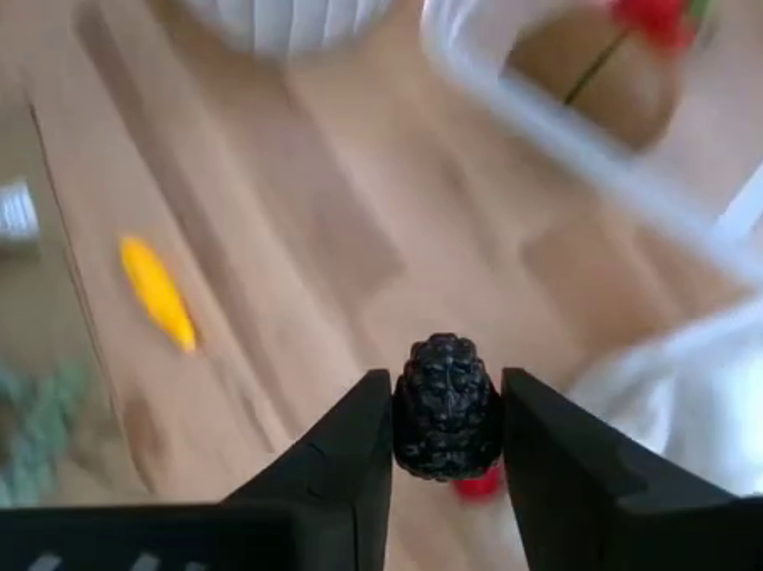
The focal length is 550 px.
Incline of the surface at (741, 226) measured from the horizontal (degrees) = 1°
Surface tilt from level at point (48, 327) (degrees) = 3°
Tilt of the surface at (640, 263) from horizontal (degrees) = 0°
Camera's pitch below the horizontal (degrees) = 74°
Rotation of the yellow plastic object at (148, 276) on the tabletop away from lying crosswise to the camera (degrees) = 57°
